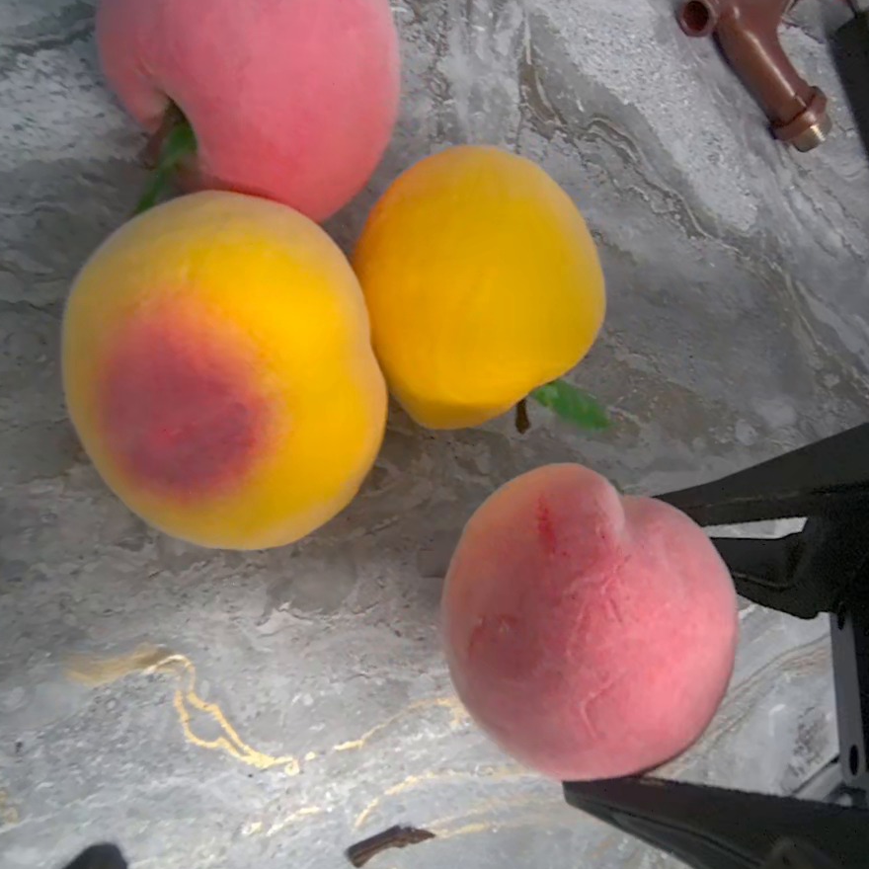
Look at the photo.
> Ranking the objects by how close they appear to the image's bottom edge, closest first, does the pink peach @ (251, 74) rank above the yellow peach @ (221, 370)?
no
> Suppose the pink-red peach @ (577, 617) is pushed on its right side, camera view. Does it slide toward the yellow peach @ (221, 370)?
yes
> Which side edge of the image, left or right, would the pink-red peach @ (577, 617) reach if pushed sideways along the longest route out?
left
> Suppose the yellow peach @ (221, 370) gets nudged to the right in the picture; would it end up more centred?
yes
